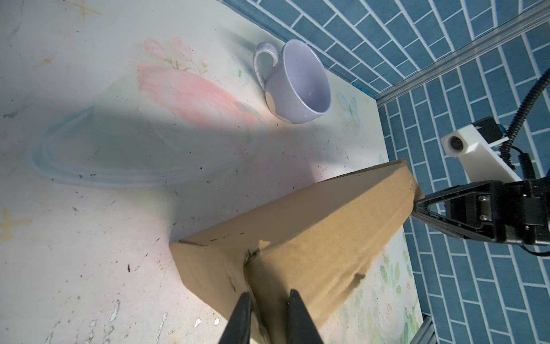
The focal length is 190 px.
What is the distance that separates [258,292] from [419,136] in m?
0.82

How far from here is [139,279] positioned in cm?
19.5

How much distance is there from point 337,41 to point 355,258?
0.54 m

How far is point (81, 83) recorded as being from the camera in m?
0.20

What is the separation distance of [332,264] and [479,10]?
733mm

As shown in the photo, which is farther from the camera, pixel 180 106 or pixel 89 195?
pixel 180 106

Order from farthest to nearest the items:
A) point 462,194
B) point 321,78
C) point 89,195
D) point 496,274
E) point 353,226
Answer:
1. point 496,274
2. point 321,78
3. point 462,194
4. point 89,195
5. point 353,226

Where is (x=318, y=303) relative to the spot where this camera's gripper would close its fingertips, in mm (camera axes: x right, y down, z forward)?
(26, 8, 6)

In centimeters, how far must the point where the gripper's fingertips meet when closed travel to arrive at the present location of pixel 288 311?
1.3

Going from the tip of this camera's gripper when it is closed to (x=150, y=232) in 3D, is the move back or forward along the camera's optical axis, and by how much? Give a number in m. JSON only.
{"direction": "forward", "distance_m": 0.113}

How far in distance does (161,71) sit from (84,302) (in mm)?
247

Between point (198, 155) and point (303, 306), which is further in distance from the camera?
point (198, 155)

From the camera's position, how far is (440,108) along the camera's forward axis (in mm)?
631

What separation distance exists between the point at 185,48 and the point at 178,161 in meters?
0.16

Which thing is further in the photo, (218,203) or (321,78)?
(321,78)

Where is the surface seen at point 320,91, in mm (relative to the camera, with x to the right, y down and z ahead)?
(95, -160, 353)

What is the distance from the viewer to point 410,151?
0.69m

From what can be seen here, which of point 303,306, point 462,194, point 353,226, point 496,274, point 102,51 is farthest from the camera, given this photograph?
point 496,274

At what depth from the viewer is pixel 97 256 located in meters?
0.18

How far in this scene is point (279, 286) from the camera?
0.09m

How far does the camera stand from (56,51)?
18.9 cm

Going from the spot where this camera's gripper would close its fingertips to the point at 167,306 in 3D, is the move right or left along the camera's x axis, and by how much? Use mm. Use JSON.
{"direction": "left", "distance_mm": 108}

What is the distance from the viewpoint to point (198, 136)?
0.856ft

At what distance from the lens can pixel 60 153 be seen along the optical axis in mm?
178

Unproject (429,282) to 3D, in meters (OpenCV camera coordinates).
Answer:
(0.532, 0.302, 0.635)

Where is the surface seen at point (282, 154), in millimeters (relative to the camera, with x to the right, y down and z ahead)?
(24, -50, 351)

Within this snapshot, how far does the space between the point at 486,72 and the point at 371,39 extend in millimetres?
368
